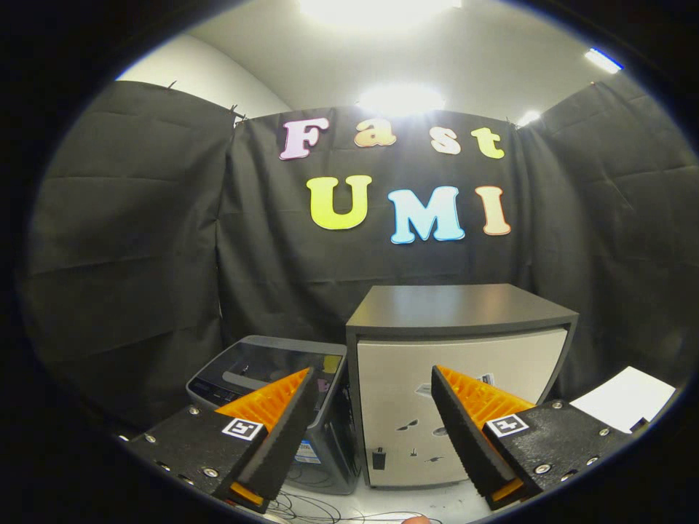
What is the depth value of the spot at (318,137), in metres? 0.513
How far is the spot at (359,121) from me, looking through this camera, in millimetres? 501
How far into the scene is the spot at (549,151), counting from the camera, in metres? 0.377
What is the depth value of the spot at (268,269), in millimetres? 538
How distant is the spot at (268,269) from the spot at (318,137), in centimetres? 38.5
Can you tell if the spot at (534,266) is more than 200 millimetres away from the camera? yes
